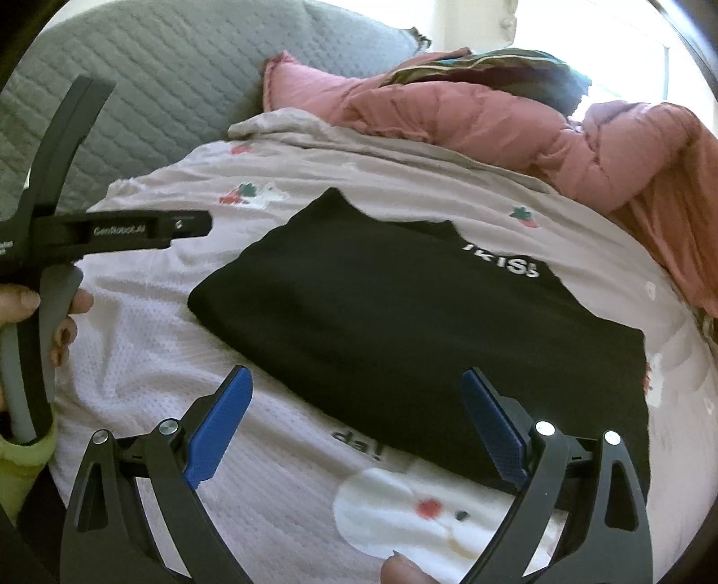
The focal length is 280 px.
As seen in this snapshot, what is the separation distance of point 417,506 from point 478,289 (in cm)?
18.8

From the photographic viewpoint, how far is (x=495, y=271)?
25.8cm

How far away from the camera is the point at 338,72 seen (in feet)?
2.69

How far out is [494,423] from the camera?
0.08 meters

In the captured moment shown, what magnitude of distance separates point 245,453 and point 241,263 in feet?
0.51

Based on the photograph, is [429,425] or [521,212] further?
[521,212]

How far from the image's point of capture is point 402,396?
0.15 m

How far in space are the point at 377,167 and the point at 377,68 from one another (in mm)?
988

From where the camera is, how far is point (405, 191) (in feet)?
1.23

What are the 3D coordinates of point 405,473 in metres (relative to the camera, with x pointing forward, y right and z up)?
(0.125, 0.027, -0.096)

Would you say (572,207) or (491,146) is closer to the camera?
(572,207)

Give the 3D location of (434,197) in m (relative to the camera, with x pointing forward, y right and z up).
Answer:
(0.368, 0.112, 0.141)

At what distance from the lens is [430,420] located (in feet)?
0.45

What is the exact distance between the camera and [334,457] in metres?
0.13

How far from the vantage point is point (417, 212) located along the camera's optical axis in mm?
341

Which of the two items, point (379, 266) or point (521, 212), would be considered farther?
point (521, 212)

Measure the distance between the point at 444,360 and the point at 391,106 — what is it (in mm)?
513
